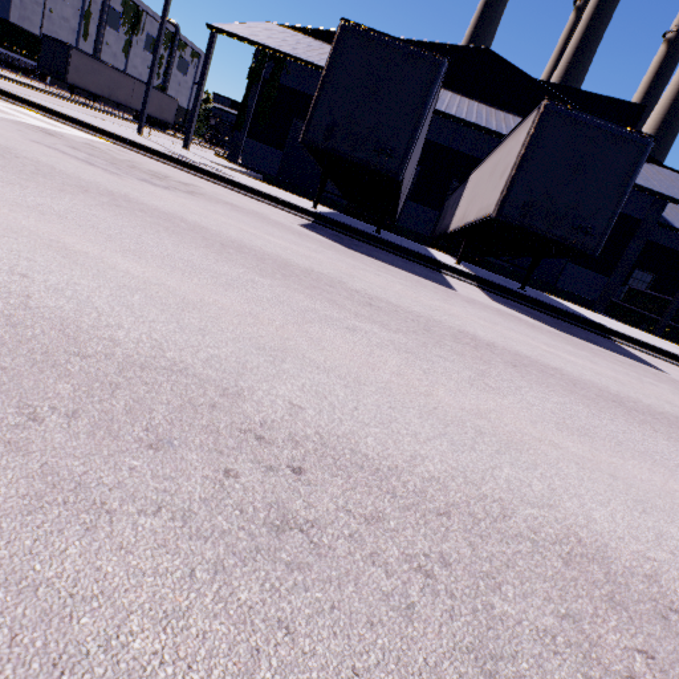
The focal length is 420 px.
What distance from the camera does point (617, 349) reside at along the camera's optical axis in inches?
400

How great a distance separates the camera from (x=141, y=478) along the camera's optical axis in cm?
143

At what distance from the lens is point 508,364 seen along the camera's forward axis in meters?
4.79

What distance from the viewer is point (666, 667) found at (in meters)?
1.52

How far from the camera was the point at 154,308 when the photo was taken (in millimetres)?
2697

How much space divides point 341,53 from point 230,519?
10818mm

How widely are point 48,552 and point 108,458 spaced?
1.24ft

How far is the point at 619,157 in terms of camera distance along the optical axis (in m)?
9.46

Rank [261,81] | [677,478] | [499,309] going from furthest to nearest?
[261,81] → [499,309] → [677,478]

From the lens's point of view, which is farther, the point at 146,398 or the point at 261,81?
the point at 261,81

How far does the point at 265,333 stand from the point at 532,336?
5766 millimetres

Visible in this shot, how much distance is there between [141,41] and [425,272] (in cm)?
7778

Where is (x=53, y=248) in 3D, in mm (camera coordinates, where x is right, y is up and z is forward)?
(-2038, 655, 3003)

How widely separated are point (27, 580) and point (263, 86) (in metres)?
28.1

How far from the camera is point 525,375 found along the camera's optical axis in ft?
15.0

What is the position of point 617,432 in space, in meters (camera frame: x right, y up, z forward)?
(2.50, -0.83, 3.86)

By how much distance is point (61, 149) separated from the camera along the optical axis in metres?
7.56

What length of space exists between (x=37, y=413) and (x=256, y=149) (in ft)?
88.2

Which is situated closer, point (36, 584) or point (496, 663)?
point (36, 584)

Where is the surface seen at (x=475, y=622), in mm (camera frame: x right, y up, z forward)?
(434, -897, 1394)

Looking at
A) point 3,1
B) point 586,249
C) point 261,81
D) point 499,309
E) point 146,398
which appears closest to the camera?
point 146,398

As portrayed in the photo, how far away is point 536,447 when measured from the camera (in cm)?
288

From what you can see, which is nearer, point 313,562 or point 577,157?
point 313,562
